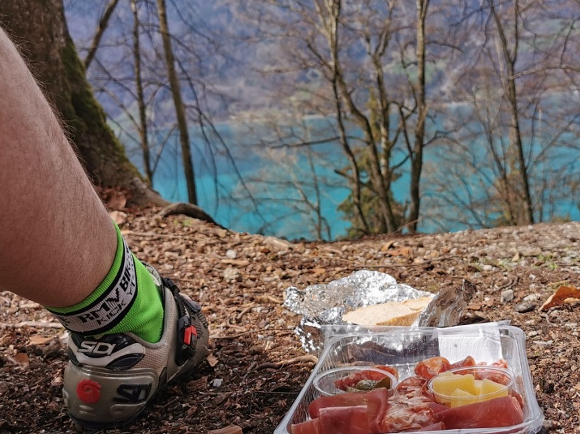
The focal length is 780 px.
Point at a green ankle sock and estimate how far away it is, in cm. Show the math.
Pixel: (141, 307)
Edges: (104, 280), (163, 328)
Size in the image = sqrt((163 - 104)^2 + (328 - 280)^2) = 76 px
Real size: about 6.3 cm
Depth = focal length * real size / size in the image = 780 * 6.3 / 76 = 64.7 cm
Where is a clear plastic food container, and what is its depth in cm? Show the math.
Pixel: (413, 408)
Edges: (277, 425), (534, 392)
Size in the image = sqrt((534 - 277)^2 + (425 - 392)^2) = 259 px
Real size: about 17.4 cm
Depth = focal length * real size / size in the image = 780 * 17.4 / 259 = 52.4 cm
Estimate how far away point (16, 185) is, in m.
0.477
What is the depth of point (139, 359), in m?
0.629
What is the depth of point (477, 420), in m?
0.521
